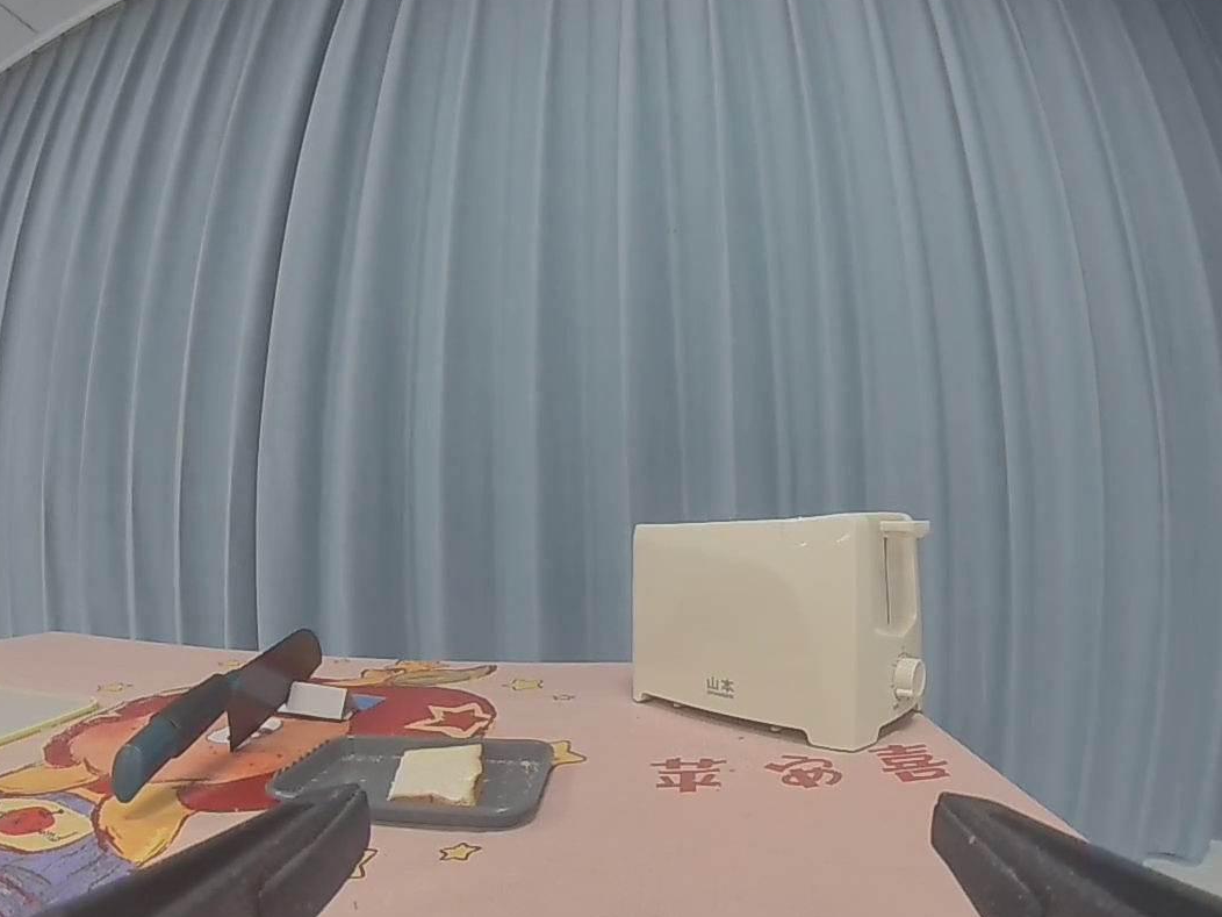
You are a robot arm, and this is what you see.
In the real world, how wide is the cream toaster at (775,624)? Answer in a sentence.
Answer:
I'd put it at 149 mm.
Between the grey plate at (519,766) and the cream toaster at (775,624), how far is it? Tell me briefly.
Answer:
Best guess: 198 mm.
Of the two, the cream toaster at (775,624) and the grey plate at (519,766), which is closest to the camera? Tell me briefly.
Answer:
Closer: the grey plate
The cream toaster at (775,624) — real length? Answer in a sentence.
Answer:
That's around 236 mm.
